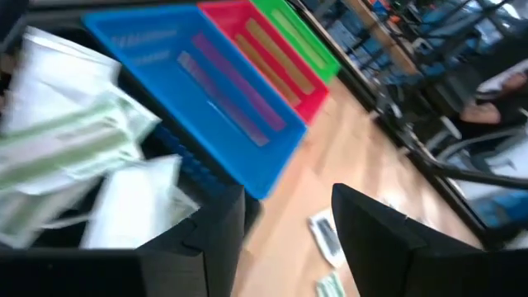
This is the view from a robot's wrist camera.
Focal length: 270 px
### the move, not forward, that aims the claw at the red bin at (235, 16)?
4.7 cm to the left and 9.9 cm up to line up with the red bin at (235, 16).

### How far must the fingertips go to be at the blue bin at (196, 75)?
About 19.7 cm.

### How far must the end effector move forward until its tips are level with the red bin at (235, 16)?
It's 25.8 cm.

